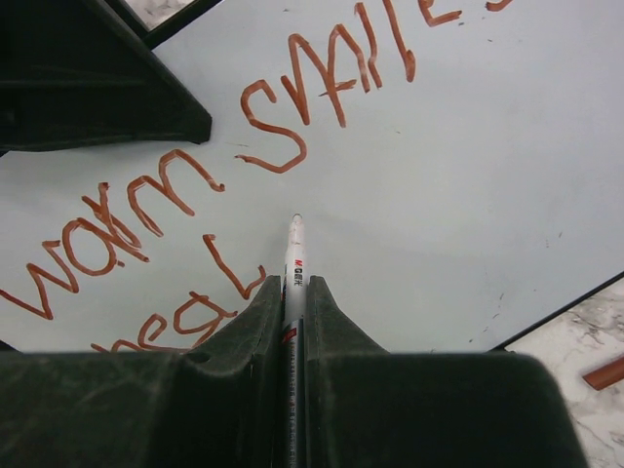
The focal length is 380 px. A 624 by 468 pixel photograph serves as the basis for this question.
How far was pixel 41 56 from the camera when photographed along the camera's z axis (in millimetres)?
127

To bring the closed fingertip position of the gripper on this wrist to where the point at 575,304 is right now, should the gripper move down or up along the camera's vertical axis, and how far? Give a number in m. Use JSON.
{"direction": "down", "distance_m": 0.033}

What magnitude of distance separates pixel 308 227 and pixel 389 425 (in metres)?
0.167

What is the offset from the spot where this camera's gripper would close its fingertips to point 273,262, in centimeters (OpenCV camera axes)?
(-1.6, -0.6, 5.3)

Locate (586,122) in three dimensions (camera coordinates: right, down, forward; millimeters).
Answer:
(150, -63, 209)

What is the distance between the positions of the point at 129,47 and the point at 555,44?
0.192 meters

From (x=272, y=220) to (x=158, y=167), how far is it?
0.190 feet

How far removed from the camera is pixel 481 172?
0.675 ft

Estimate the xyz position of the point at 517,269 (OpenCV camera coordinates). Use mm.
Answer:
(131, 22, 246)

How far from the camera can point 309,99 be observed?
0.555 ft

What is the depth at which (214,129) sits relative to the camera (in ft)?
0.544

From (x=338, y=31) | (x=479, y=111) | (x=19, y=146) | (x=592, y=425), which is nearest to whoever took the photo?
(x=19, y=146)

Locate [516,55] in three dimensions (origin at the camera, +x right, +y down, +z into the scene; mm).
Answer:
(97, -87, 182)

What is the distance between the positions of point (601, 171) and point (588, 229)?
41 millimetres

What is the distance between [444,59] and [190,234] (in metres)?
0.144

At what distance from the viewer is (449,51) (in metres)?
0.174

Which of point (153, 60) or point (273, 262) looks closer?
point (153, 60)

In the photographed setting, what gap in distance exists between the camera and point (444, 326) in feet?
0.827

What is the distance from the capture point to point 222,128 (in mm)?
166

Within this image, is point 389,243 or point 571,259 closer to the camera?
point 389,243

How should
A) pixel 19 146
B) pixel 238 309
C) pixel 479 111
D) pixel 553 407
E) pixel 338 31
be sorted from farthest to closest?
pixel 238 309, pixel 479 111, pixel 338 31, pixel 19 146, pixel 553 407

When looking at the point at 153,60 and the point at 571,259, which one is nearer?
the point at 153,60

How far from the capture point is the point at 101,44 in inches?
5.18

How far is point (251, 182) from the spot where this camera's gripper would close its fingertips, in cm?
5.9

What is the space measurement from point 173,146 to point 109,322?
0.328ft

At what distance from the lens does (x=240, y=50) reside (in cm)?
15.5

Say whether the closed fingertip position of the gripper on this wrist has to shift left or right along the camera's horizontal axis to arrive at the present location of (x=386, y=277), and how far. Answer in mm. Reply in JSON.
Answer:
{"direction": "right", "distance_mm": 48}
